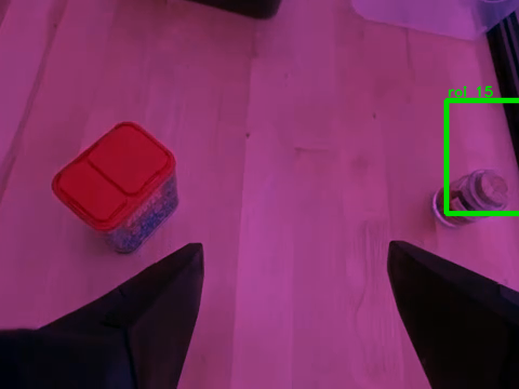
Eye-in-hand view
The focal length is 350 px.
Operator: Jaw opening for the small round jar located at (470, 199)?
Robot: 4.0 cm
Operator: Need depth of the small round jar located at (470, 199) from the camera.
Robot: 29.7 cm
